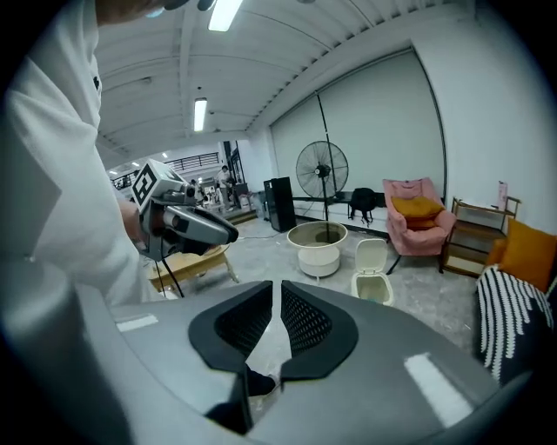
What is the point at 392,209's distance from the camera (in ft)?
3.538

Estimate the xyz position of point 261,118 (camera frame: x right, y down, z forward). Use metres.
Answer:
(-0.476, -2.683, 3.029)

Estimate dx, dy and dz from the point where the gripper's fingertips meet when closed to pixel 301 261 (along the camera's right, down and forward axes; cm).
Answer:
(23.9, 39.3, 121.9)

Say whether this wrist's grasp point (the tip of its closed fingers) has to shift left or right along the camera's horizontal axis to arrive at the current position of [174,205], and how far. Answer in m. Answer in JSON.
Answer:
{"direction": "left", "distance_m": 0.155}

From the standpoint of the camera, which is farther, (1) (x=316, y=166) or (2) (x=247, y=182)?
(2) (x=247, y=182)

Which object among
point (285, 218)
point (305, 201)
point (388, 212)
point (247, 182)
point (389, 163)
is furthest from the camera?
point (247, 182)

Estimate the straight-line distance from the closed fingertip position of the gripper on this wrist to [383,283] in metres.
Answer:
0.897

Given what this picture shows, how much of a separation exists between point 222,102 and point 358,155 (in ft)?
9.189

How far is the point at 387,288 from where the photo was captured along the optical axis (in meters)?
0.560

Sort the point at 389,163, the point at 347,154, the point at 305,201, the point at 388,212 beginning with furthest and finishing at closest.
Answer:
the point at 305,201
the point at 347,154
the point at 389,163
the point at 388,212

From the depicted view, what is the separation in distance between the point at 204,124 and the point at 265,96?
1.665 m

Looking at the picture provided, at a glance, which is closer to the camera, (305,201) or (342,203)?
(342,203)

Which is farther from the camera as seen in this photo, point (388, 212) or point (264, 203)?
point (264, 203)

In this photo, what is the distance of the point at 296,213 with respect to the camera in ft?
10.818

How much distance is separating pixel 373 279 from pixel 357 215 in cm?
144.2

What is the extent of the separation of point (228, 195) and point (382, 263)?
506.6 cm

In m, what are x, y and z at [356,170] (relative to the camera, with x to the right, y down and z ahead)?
(1.260, -0.781, 1.910)

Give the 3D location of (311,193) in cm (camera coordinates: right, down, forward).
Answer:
(46.0, -36.4, 186.0)

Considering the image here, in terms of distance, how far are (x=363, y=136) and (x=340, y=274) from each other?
1.969 metres

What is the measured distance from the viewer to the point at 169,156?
16.877 ft

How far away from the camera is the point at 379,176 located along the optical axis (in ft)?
5.362

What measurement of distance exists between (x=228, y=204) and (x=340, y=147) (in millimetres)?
4154

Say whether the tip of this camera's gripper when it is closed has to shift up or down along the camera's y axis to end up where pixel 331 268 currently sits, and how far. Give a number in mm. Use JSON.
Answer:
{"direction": "down", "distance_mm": 447}

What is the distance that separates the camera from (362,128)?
5.144ft

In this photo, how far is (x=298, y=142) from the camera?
271.7cm

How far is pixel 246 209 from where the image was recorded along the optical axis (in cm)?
438.5

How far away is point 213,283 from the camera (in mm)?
1443
